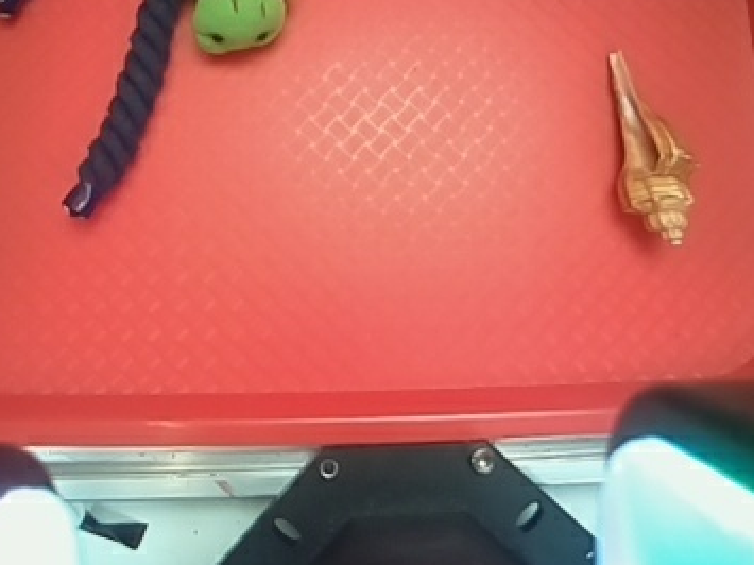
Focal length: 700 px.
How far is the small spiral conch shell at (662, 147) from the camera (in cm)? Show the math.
Actual span ≈ 2.4 cm
Endpoints: (623, 151), (684, 146)
Span in the image = √((684 - 623)² + (151 - 146)²) = 61 px
Distance from the camera = focal length × actual span / span in the image = 700 × 2.4 / 61 = 27.5 cm
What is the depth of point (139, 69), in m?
0.300
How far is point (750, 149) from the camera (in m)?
0.305
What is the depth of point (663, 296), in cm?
29.7
